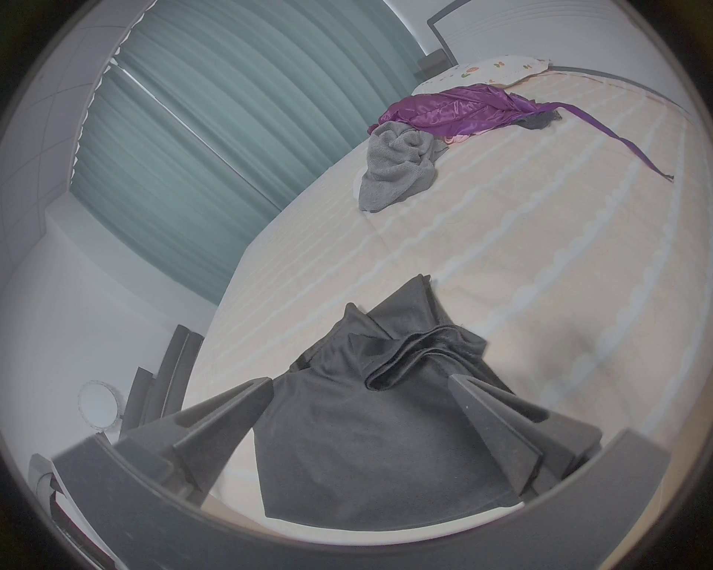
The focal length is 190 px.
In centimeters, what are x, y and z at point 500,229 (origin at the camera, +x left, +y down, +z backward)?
(-16.2, -6.3, -18.0)

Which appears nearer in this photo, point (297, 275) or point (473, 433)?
point (473, 433)

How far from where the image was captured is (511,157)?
21.7 centimetres

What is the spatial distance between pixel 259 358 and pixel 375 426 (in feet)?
0.981

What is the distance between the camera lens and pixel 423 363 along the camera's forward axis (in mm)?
151

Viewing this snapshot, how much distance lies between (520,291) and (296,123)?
1.618 m

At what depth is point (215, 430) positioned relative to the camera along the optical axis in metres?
0.046

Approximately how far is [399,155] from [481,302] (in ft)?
0.963

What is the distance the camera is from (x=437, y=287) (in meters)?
0.198

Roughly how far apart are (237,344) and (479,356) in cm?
53.7

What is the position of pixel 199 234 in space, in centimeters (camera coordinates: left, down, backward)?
(154.5, -50.4, -154.2)

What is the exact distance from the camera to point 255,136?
3.608 ft

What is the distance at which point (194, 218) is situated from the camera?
1.420 meters

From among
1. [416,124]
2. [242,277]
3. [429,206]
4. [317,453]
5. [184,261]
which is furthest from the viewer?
[184,261]

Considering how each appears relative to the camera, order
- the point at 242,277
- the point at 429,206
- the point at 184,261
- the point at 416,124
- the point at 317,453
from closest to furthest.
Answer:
the point at 317,453, the point at 429,206, the point at 416,124, the point at 242,277, the point at 184,261

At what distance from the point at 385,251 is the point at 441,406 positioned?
215 mm

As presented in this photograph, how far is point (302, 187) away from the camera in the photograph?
4.748 feet

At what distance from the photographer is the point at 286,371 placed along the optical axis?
0.278 m

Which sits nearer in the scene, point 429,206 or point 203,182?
point 429,206

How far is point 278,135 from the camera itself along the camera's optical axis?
1.133 meters

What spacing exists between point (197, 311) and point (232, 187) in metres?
1.579

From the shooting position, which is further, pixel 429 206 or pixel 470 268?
pixel 429 206

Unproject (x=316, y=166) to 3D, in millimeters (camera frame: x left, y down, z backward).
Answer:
(313, -934, -1345)
